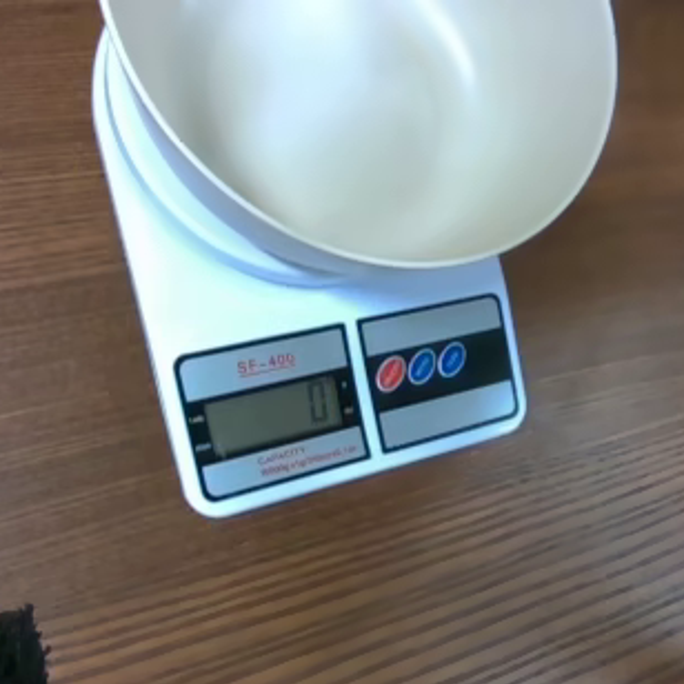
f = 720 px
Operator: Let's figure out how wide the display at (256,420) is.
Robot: ~21 mm
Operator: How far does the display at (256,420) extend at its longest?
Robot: ~51 mm
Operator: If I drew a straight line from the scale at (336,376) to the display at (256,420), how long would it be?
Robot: ~36 mm
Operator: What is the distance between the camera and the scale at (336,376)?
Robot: ~285 mm
